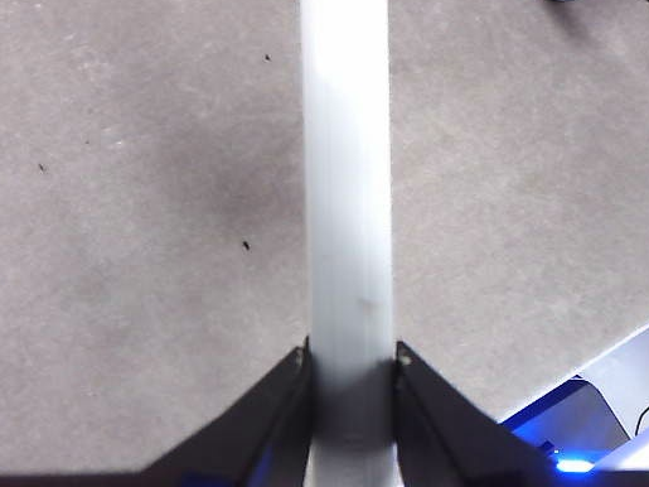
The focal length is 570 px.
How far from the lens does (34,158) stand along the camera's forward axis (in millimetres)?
337

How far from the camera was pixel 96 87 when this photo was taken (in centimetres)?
35.0

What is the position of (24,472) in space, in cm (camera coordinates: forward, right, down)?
(29.2, -14.8, 11.4)

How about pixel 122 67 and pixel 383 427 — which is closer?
pixel 383 427

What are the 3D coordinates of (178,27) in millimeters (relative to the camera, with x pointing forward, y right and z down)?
(362, -90, -134)

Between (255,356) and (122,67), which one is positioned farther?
(122,67)

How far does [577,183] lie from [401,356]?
26.9 cm

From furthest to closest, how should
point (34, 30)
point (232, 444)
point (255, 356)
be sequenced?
point (34, 30) → point (255, 356) → point (232, 444)

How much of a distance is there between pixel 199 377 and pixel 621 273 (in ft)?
0.809

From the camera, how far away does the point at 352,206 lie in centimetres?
11.4

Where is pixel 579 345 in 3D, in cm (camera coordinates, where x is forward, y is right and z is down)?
(31.6, 14.3, 5.7)

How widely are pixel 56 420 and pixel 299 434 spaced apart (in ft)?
0.778

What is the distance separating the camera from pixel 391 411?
118 millimetres

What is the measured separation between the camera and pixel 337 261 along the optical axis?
0.115m

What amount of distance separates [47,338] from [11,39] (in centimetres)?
18.4

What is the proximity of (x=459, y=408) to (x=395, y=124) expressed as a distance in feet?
0.899

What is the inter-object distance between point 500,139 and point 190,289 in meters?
0.205

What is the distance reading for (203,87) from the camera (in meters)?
0.352

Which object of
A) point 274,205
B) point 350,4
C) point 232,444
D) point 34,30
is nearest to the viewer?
point 232,444

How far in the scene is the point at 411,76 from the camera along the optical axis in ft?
1.175

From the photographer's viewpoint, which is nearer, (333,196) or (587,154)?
(333,196)

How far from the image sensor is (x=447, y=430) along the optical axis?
88 mm

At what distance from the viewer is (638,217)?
1.108 ft
